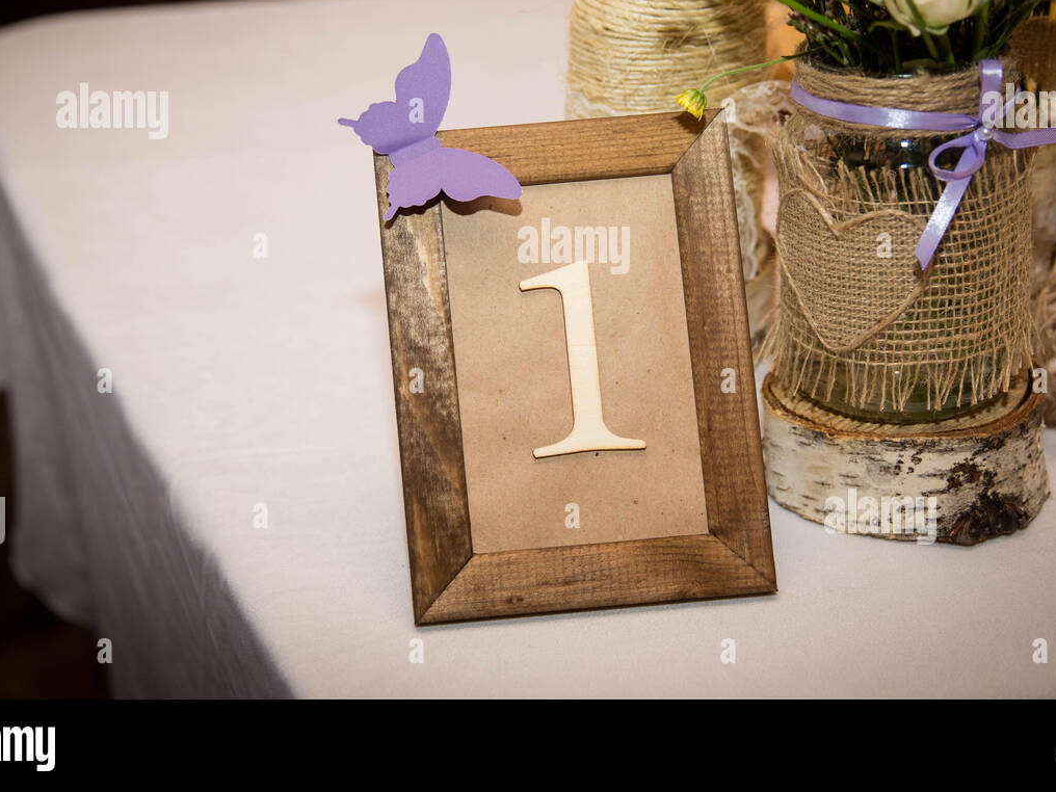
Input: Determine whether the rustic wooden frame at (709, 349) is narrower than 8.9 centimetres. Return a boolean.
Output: False
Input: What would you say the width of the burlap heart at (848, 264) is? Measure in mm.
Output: 62 millimetres
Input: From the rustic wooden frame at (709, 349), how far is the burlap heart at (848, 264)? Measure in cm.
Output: 6.1 centimetres
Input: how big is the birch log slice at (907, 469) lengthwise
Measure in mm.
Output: 107 millimetres
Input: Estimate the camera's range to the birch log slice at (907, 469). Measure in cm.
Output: 70.8 centimetres
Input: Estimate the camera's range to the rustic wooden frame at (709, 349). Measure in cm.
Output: 70.0 centimetres
